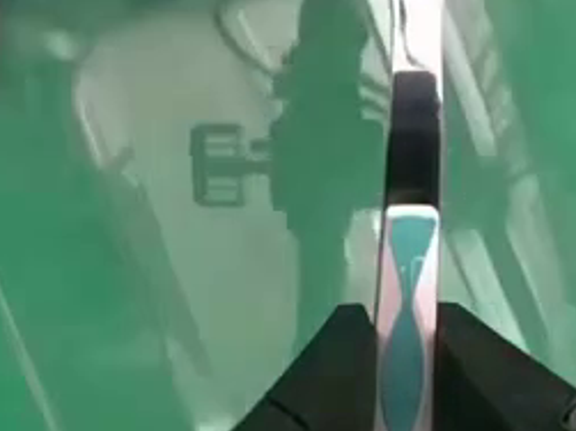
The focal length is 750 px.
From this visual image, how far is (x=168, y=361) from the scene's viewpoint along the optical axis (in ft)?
0.89

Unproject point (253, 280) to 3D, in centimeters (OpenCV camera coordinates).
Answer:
(-1.2, 2.3, 26.3)

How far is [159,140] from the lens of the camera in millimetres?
256

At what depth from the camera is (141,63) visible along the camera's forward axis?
0.25 meters

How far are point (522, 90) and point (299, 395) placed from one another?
0.638 ft

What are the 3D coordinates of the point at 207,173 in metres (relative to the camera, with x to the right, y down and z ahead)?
(-0.027, -0.015, 0.257)

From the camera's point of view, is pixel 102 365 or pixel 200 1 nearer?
pixel 200 1

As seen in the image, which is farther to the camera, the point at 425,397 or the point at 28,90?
the point at 28,90

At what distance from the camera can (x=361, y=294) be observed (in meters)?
0.26

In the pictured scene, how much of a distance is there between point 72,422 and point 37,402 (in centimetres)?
1.5

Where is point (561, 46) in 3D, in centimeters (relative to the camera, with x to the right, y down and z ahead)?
(9.1, -5.6, 24.2)

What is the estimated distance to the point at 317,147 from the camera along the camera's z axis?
25.3 centimetres

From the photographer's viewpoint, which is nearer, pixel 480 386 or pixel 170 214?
pixel 480 386

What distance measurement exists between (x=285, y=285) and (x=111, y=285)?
0.06 m

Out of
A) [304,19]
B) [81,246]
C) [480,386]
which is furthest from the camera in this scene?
[81,246]

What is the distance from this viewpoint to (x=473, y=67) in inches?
9.50

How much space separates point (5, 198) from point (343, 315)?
7.74 inches

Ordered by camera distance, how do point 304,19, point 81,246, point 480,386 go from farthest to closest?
point 81,246 → point 304,19 → point 480,386

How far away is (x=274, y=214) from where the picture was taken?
0.846 ft

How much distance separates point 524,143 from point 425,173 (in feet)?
0.54

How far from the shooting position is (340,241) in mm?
257

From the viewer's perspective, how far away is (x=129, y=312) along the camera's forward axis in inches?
10.58
